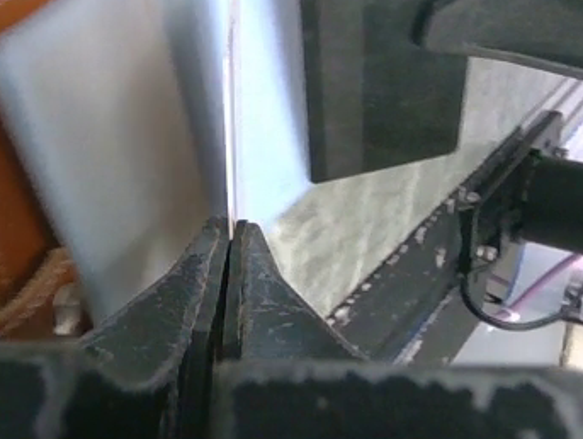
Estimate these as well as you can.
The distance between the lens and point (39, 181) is 11.3 centimeters.
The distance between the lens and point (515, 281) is 54.9 centimeters.
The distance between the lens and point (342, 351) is 8.3 centimeters.
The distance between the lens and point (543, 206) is 45.3 centimeters.
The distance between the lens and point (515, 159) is 45.8 centimeters.
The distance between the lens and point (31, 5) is 11.5 centimeters.
